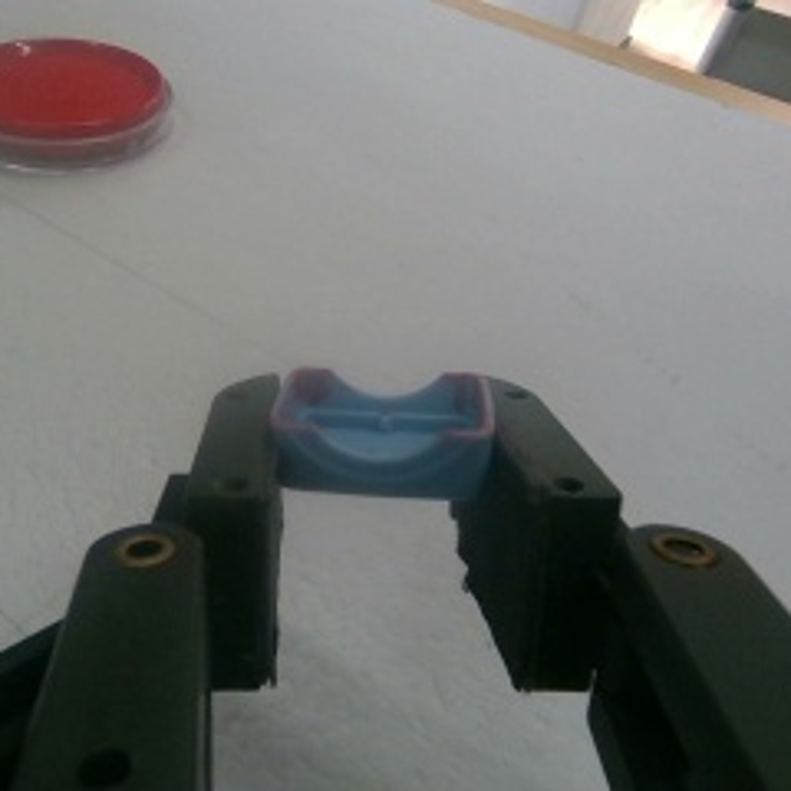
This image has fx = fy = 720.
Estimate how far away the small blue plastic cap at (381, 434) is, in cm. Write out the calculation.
Actual size ≈ 1.0 cm
Endpoints: (380, 494), (382, 395)
Size in the image = sqrt((382 - 380)^2 + (494 - 395)^2) = 99 px
Distance from the camera = focal length * actual size / size in the image = 720 * 1.0 / 99 = 7.3 cm
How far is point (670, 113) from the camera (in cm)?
33.6
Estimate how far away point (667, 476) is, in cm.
17.9
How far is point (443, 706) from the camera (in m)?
0.133
